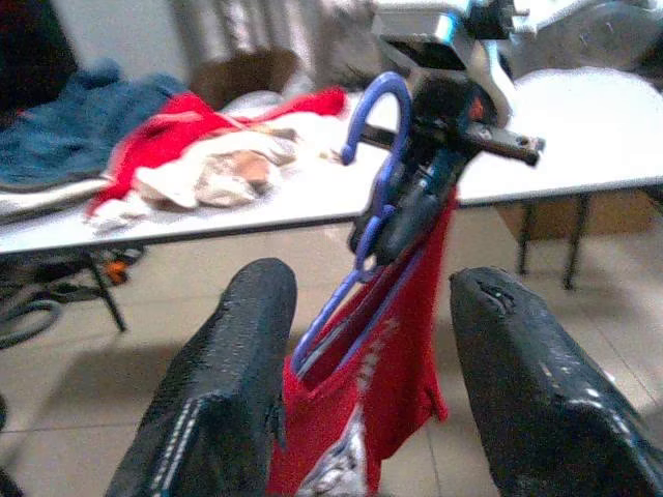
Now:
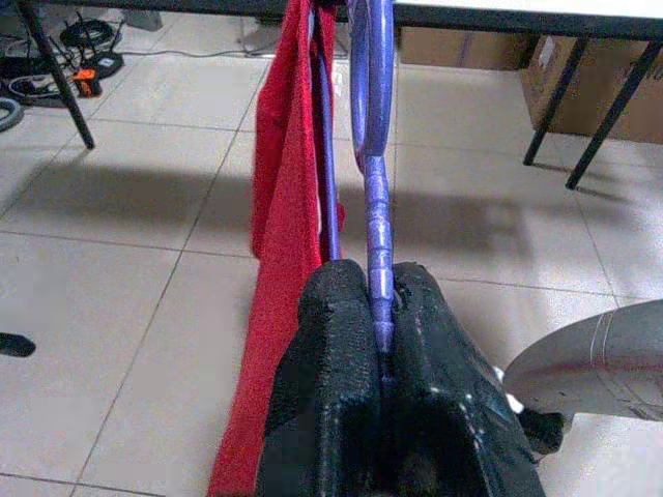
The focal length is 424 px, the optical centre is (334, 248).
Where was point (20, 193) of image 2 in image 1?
[60, 386]
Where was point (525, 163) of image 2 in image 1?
[518, 272]
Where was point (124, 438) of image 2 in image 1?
out of view
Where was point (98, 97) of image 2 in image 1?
[127, 283]
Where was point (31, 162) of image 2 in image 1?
[70, 354]
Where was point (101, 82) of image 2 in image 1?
[127, 270]
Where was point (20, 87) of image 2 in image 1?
[59, 288]
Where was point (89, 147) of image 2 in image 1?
[121, 331]
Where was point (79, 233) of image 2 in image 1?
[118, 416]
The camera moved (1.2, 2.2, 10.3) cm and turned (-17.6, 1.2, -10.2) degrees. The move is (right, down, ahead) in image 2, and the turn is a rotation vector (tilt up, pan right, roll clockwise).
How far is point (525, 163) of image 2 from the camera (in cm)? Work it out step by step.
In image 1: (518, 272)
Lens distortion: small
Without the rotation = (518, 272) rotated by (17.6, -1.2, 10.2) degrees = (515, 173)
Shift in x = 515 - 525 = -10 px
Pixels from centre = 515 - 334 = 181 px
Depth = (focal length × move right - pixels from centre × move ahead) / shift = (424 × 1.2 - 181 × 10.3) / (-10) = (508.8 - 1864.3) / (-10) = -1355.5 / (-10) = 135.6 cm
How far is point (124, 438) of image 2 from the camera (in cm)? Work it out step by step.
In image 1: out of view, so can't triangulate
Estimated depth ≈ 79.0 cm
